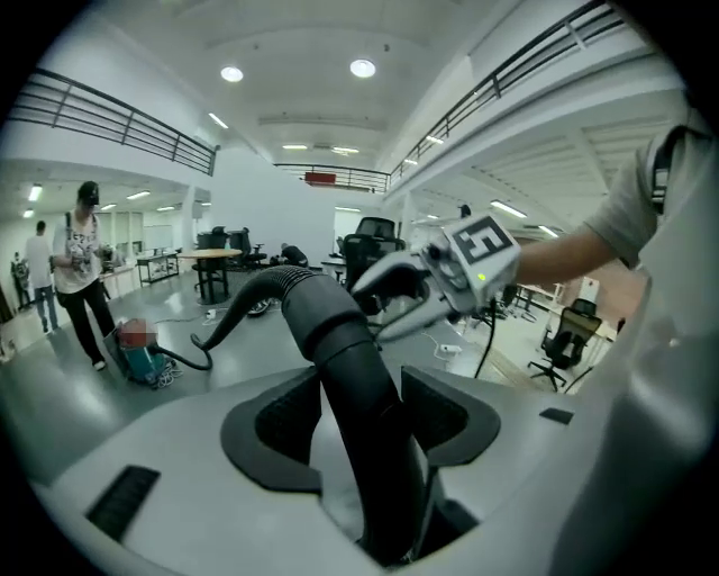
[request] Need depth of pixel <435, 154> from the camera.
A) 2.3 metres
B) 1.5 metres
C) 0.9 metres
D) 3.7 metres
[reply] A)
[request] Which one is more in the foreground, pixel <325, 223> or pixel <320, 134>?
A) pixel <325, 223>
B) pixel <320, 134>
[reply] A)
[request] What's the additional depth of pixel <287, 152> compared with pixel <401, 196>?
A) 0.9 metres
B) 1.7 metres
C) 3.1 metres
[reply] C)
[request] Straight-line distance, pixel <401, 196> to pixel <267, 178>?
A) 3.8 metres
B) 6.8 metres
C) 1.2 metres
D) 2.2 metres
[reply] A)
